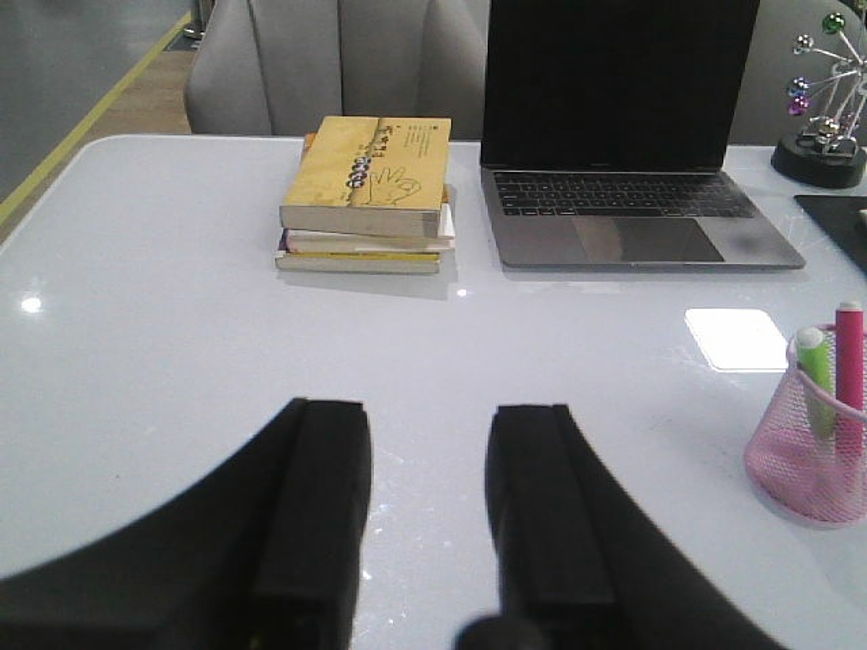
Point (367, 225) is 48 mm above the tabletop.
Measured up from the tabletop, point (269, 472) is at 287 mm.
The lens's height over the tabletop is 360 mm.
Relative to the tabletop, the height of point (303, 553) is 289 mm.
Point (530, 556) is 291 mm above the tabletop.
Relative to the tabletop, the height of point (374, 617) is 0 mm.
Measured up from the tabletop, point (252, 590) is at 289 mm.
